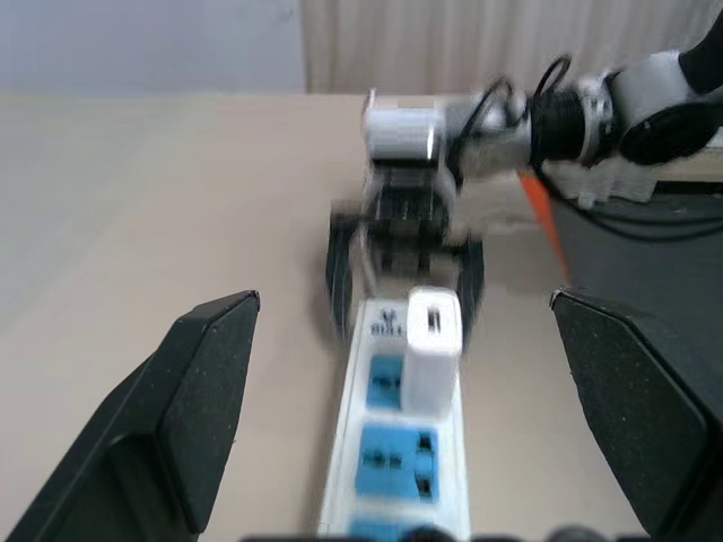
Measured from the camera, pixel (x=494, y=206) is 41 cm away.
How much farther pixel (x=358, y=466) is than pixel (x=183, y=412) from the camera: 11 cm.
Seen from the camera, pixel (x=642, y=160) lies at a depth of 32 cm.
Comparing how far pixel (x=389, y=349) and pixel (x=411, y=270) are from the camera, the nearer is pixel (x=389, y=349).
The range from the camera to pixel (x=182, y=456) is 6 cm.
